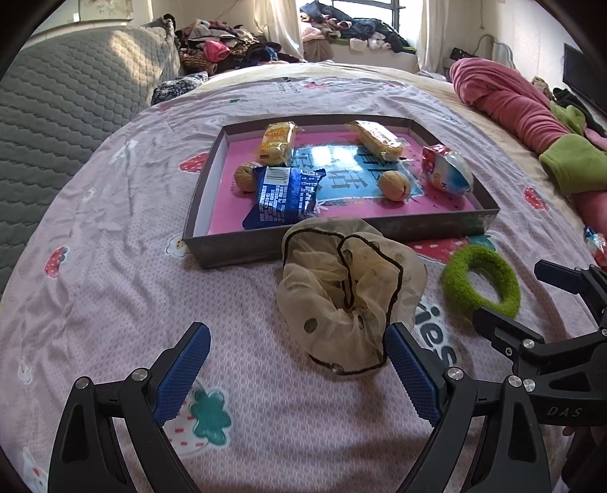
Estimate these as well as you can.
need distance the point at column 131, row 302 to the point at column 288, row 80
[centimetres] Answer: The segment joining the point at column 131, row 302 and the point at column 288, row 80 has a length of 75.0 cm.
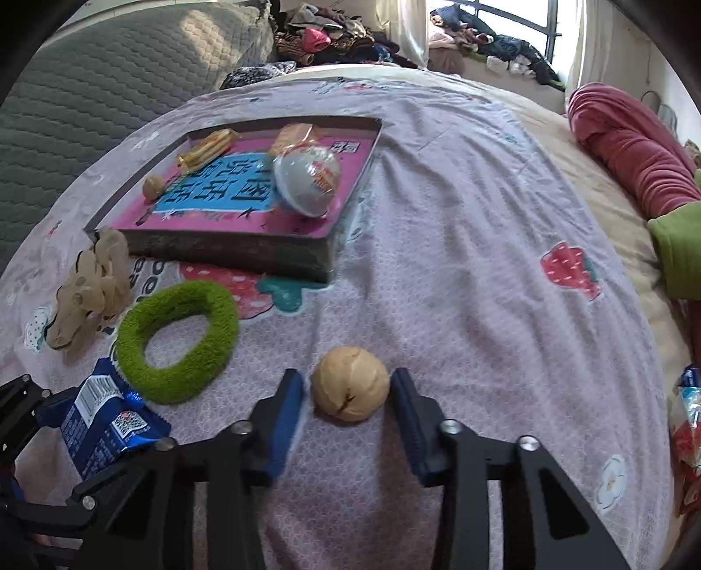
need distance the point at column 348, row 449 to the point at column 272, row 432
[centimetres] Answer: The segment joining the point at column 348, row 449 and the point at column 272, row 432 has a length of 4.1 cm.
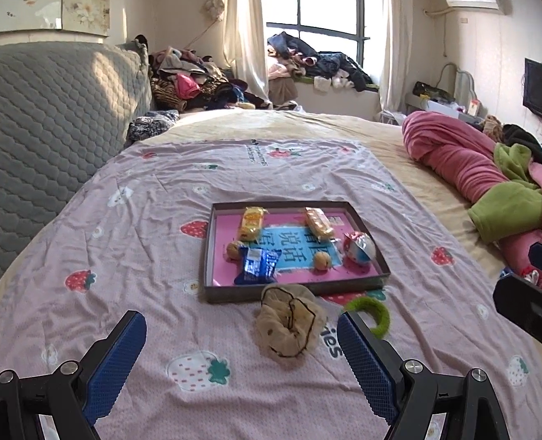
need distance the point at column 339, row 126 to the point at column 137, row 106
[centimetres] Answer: The segment joining the point at column 339, row 126 and the point at column 137, row 106 has a length of 114.8 cm.
